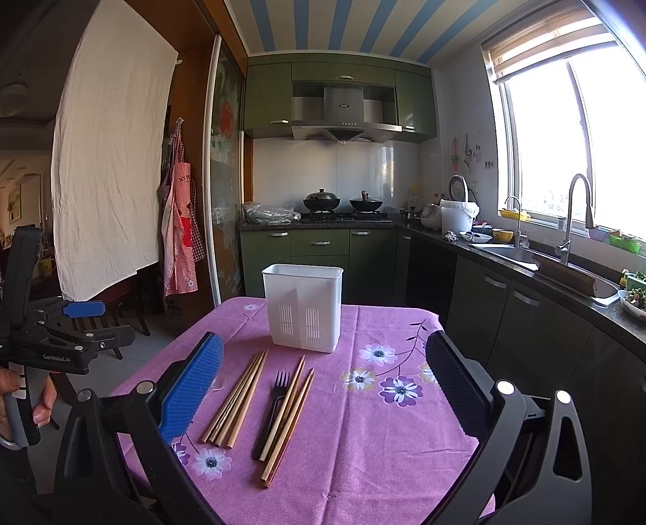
### Between the black fork @ 271,408 and the apron @ 179,238, how far is it? (Unit: m) Tell me briefly.
It's about 1.221 m.

### Camera-to-spot at 434,398 range? (Unit: m) Tell me briefly.
0.320 m or so.

### Which is at less depth: the apron @ 179,238 or the white slotted utensil holder @ 303,307? Reply in plain English.
The white slotted utensil holder, by the look of it.

